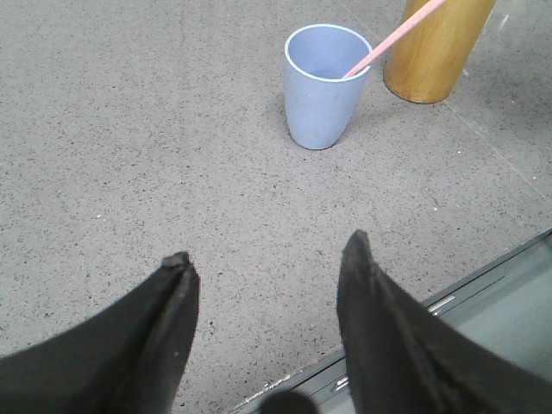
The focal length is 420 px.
the depth at the surface at (48, 109)?

~46.4 centimetres

Give me the depth of the surface at (392, 76).

~49.1 centimetres

Which lies at a shorter distance from the camera: the surface at (420, 20) or the surface at (341, 36)?

the surface at (420, 20)

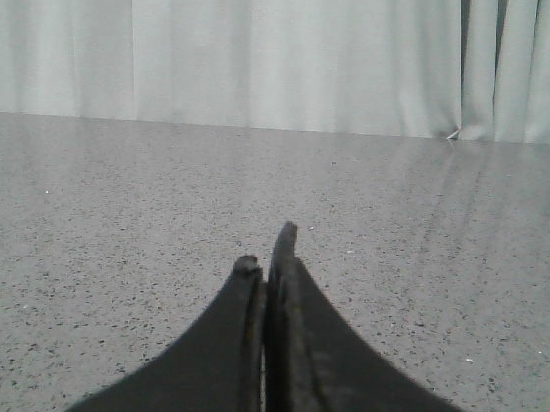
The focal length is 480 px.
the depth at the surface at (154, 53)?

~73.3 centimetres

Give me the depth of the surface at (160, 297).

~30.8 centimetres

Which lies at a shorter distance from the camera: the surface at (52, 385) or the surface at (248, 346)?

the surface at (248, 346)

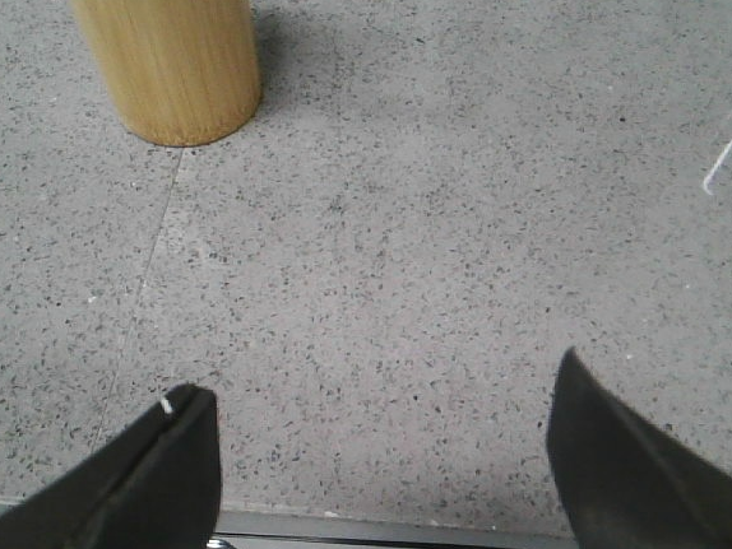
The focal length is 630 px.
the depth at the surface at (603, 121)?

~34.6 centimetres

Give me the depth of the surface at (213, 380).

~26.9 centimetres

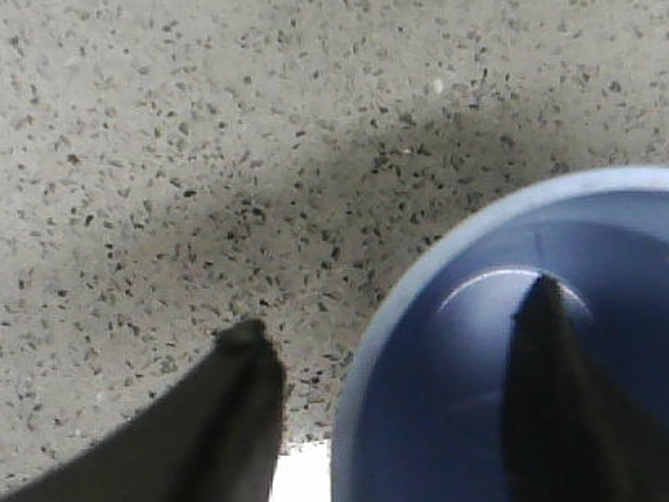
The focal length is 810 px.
the depth at the surface at (319, 134)?

~20.9 centimetres

Give me the depth of the surface at (279, 350).

~20.8 centimetres

